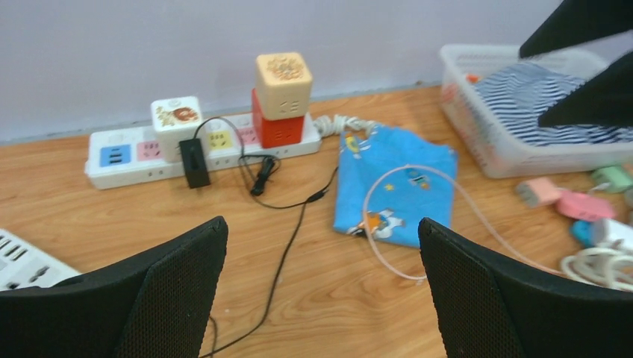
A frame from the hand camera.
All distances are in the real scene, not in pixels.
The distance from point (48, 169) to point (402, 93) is 58 centimeters.
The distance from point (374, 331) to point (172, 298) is 29 centimeters.
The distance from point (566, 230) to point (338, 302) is 37 centimeters.
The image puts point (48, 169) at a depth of 41 centimeters.
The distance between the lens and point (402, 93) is 63 centimeters.
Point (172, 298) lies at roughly 10 centimeters from the camera.
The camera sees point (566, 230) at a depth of 47 centimeters.
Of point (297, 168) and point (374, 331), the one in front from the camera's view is point (374, 331).
